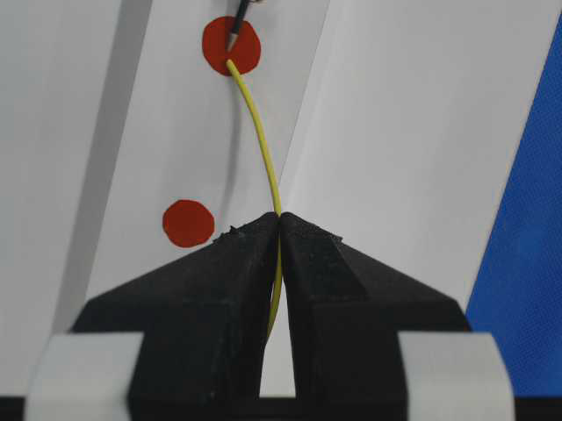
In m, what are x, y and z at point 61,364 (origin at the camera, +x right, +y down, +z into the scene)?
(-0.025, 0.019, 0.066)

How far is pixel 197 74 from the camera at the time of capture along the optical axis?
169mm

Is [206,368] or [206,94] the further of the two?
[206,94]

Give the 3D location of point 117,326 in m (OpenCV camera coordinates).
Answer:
(-0.020, 0.015, 0.071)

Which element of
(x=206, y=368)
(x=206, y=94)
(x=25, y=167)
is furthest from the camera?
(x=25, y=167)

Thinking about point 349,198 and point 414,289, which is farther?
point 349,198

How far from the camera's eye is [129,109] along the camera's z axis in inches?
6.79

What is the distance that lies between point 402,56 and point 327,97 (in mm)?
31

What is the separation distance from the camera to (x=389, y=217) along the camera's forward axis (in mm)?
207

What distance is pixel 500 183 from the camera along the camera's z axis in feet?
0.689

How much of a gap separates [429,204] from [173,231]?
0.095 meters

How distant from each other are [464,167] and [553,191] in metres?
0.040

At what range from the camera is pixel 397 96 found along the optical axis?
0.660ft

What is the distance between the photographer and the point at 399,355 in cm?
6.8

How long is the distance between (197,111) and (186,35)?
23mm

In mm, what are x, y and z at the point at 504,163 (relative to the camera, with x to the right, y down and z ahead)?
(87, -16, 209)

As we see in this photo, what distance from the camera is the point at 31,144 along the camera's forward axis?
0.194 meters

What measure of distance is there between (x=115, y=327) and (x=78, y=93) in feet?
0.461

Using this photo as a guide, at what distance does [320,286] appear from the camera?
8.9 cm

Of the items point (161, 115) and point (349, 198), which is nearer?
point (161, 115)

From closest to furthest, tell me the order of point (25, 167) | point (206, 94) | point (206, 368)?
point (206, 368) → point (206, 94) → point (25, 167)

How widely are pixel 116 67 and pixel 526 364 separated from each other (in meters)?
0.198

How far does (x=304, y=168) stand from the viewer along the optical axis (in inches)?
8.00
